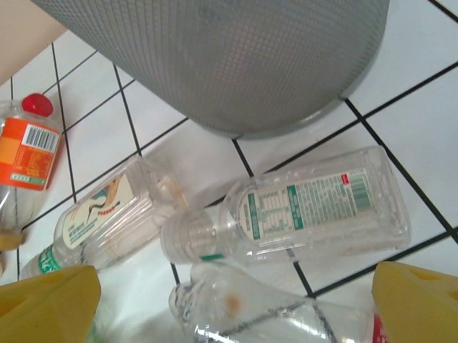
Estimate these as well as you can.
Prompt: Along the line the hand is pointing, how far ahead of the fingertips does the green-and-white label located at (275, 211) lie (cm)? Round it. Digits only.
Response: 7

Prompt: Is the target, the green-and-white label located at (275, 211), left or right of where the fingers are?
Response: right

